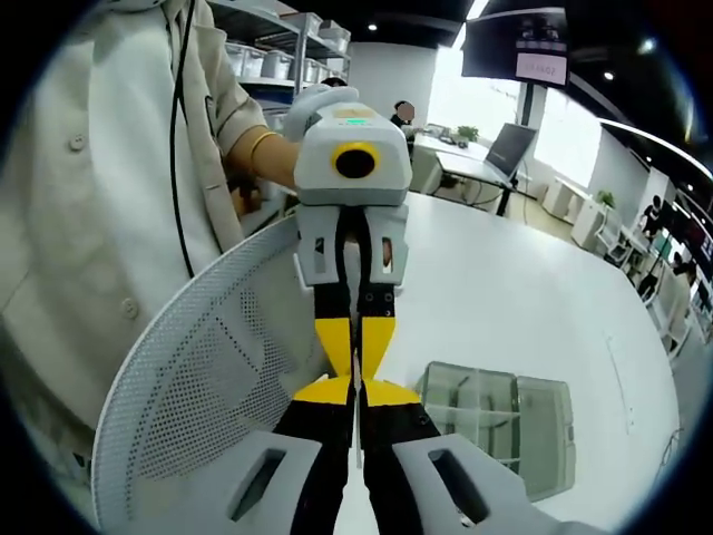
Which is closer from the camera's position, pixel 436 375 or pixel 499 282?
pixel 436 375

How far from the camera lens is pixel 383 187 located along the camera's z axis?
0.14 m

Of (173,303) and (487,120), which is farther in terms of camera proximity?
(487,120)

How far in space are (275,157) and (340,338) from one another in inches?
9.52

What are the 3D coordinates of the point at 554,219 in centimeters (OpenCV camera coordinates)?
(357.5, -97.4, 308.4)

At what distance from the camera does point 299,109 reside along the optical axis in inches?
4.72

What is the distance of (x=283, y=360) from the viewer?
8.88 inches

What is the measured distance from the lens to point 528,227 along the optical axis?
0.67 m

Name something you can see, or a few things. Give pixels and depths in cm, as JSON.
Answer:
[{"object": "box", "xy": [501, 428], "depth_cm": 18.8}]

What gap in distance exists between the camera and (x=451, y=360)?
28.2cm

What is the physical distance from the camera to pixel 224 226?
0.24 metres

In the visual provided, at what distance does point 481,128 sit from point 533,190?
5.194ft

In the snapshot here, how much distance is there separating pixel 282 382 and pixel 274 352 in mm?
36

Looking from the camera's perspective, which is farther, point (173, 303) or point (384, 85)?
point (384, 85)

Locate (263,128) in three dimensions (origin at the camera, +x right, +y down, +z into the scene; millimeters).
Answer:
(-140, -216, 286)

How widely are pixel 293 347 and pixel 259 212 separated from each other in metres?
1.80

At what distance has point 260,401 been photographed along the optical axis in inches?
7.58

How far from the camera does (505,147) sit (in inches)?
28.28
